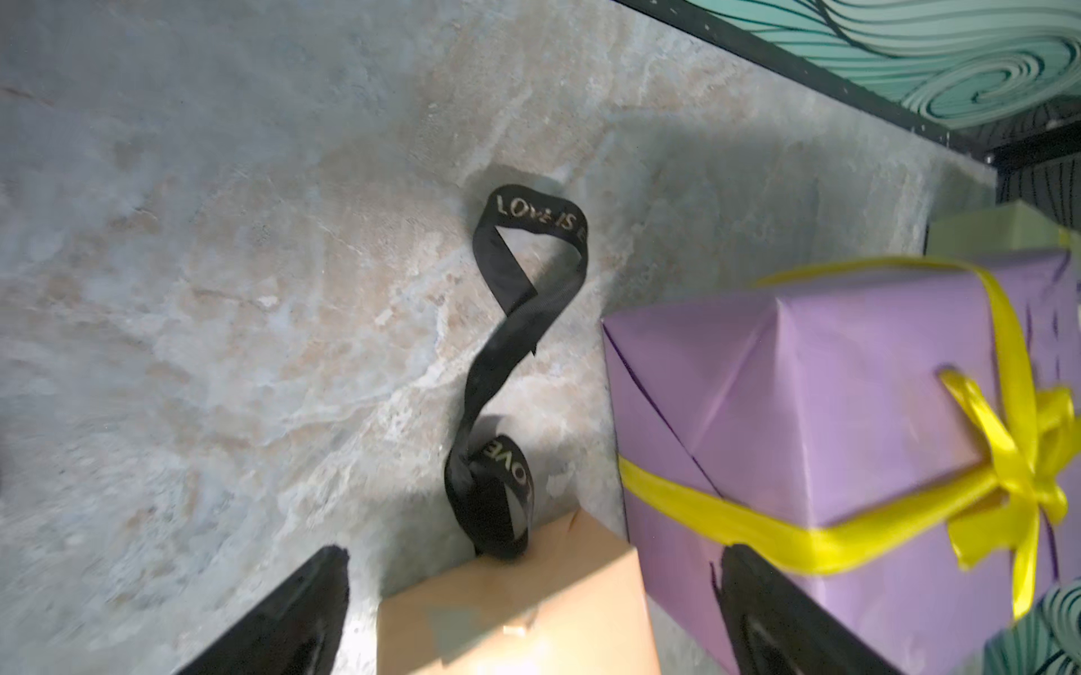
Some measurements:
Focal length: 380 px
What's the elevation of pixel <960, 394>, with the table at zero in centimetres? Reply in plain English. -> Pixel <960, 394> is 13.5 cm above the table.
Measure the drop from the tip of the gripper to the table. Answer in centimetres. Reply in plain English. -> The fingertips are 13.2 cm off the table.
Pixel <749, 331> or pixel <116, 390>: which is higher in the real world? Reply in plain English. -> The one that's higher is pixel <749, 331>.
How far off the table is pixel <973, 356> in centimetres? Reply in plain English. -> Relative to the table, the height of pixel <973, 356> is 13.2 cm.
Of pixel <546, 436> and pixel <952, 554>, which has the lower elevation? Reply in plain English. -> Of pixel <546, 436> and pixel <952, 554>, pixel <546, 436> is lower.
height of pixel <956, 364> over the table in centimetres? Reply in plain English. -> Pixel <956, 364> is 13.2 cm above the table.
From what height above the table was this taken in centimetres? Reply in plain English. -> The lens's height over the table is 22.2 cm.
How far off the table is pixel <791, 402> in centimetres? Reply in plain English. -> Measured up from the table, pixel <791, 402> is at 12.6 cm.
